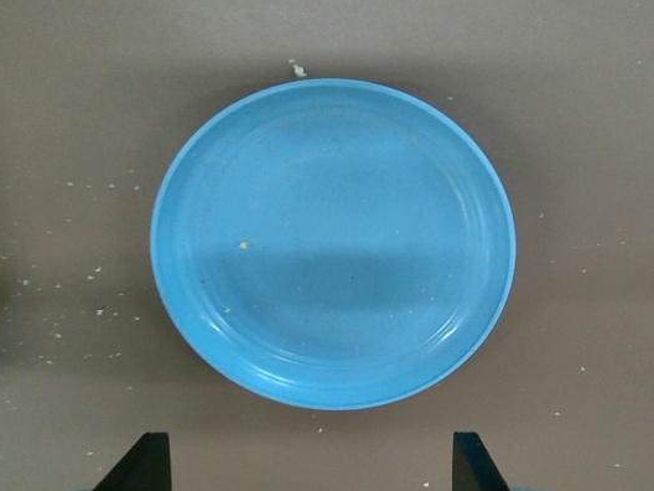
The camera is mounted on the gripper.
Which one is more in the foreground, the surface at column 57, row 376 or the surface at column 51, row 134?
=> the surface at column 51, row 134
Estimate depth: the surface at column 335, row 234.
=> approx. 27.7 cm
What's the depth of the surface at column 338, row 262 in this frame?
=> approx. 28.4 cm
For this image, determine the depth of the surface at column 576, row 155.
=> approx. 26.1 cm
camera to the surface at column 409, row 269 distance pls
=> approx. 28.4 cm
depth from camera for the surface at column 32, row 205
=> approx. 28.0 cm
